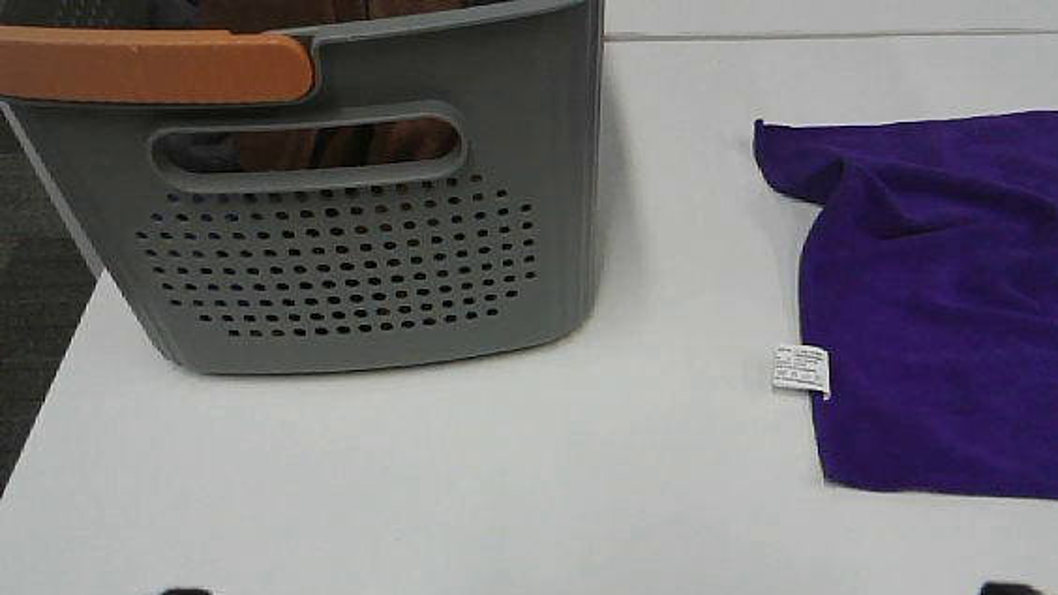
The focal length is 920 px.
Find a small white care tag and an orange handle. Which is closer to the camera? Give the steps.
Small white care tag: pixel (801, 365), depth ≈ 46.8 cm
Orange handle: pixel (47, 64), depth ≈ 32.3 cm
Depths: 32.3 < 46.8
Closer to the camera: orange handle
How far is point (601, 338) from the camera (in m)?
0.49
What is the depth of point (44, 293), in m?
1.79
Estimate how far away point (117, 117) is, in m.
0.35
